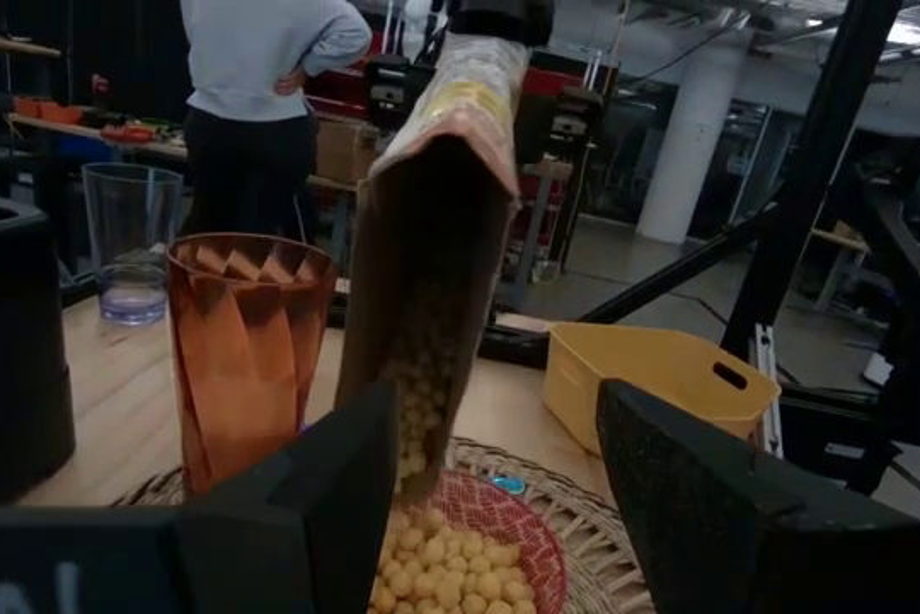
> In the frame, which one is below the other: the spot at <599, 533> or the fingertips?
In the frame, the spot at <599, 533> is below the fingertips.
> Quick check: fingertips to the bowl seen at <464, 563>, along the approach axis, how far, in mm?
The bowl seen at <464, 563>: 103 millimetres.
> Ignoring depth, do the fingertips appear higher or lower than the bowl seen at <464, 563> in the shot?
In the shot, the fingertips appear higher than the bowl seen at <464, 563>.
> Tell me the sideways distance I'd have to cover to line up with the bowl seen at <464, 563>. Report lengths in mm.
8 millimetres to the left, approximately.
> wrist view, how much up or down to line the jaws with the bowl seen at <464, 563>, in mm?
Just 141 millimetres down.
